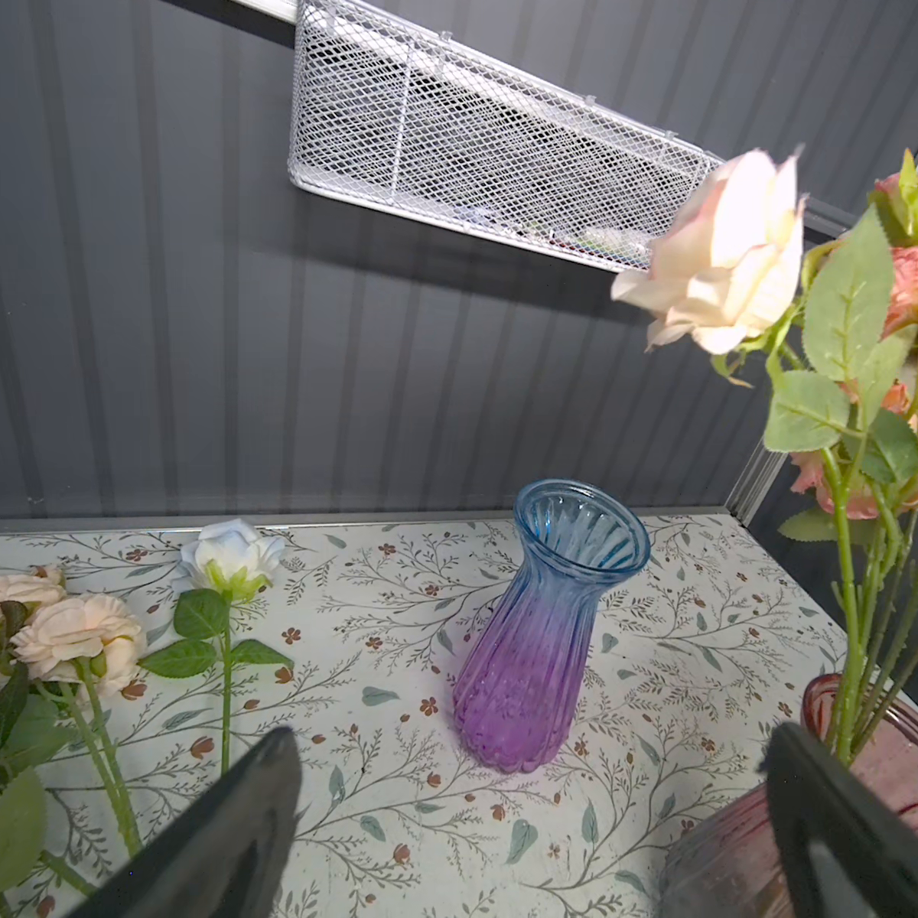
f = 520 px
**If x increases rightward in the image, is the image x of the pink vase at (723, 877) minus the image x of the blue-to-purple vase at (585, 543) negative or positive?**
positive

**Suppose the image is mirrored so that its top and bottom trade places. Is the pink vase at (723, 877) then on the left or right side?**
right

